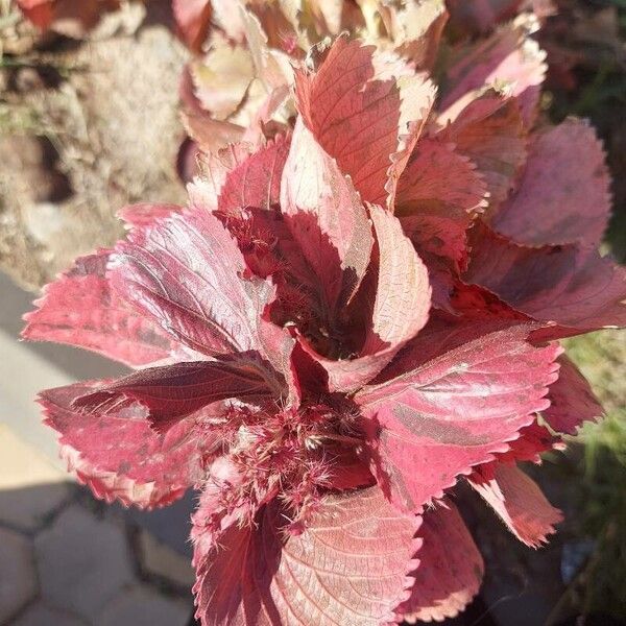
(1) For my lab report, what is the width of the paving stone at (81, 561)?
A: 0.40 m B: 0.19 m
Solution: B
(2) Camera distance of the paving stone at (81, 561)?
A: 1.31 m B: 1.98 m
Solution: B
